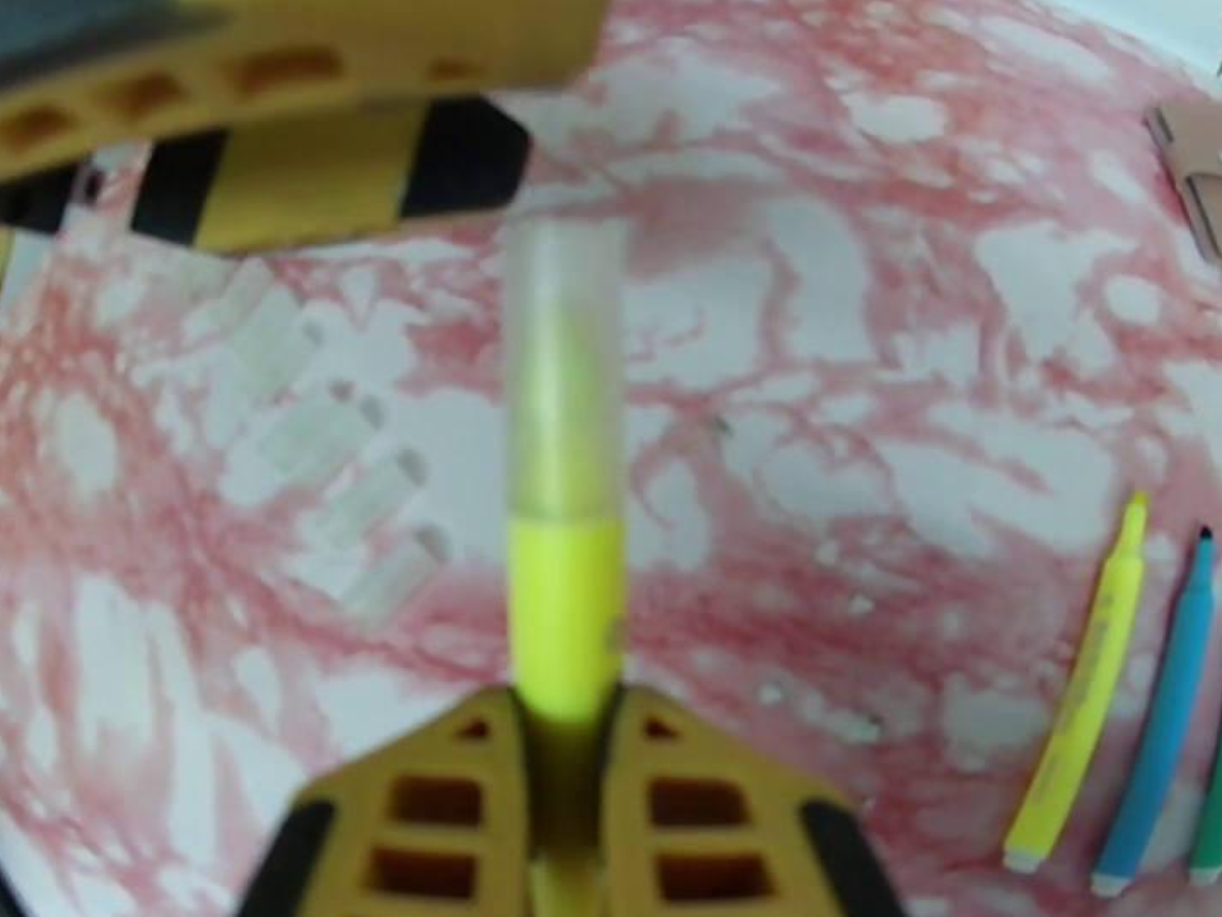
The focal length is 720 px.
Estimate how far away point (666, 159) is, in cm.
29.4
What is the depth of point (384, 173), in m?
0.12
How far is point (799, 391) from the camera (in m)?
0.23
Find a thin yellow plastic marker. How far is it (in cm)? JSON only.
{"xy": [562, 323], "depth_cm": 8.5}
